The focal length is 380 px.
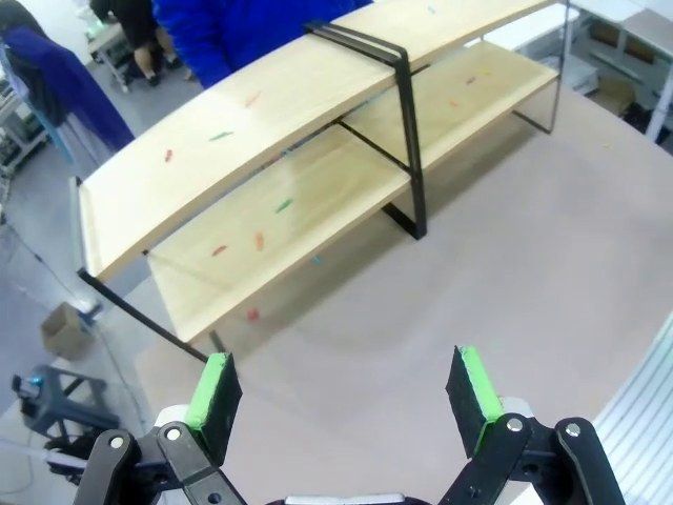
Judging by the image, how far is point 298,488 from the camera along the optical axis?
496 millimetres

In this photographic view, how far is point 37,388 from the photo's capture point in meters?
1.267

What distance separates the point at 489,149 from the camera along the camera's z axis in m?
0.740

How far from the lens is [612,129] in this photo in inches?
27.26

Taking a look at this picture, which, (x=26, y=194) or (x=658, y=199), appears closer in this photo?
(x=658, y=199)

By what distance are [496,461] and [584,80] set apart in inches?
93.36

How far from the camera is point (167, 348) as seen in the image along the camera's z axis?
677mm

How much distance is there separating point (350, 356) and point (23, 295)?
288.7 centimetres

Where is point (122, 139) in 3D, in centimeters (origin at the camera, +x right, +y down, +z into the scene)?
(-140.1, -77.8, 214.6)

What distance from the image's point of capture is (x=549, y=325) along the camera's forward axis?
0.533 m

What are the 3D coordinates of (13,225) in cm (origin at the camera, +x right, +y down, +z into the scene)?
(-318.4, -32.0, 277.5)

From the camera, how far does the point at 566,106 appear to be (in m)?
0.756

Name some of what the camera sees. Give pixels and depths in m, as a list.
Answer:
- shelves (315,158): 0.613 m

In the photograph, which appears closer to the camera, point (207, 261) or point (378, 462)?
point (378, 462)

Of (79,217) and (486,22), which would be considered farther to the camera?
(486,22)

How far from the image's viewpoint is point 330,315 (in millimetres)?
636

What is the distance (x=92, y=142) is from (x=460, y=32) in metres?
2.440

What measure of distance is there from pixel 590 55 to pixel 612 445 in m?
2.545
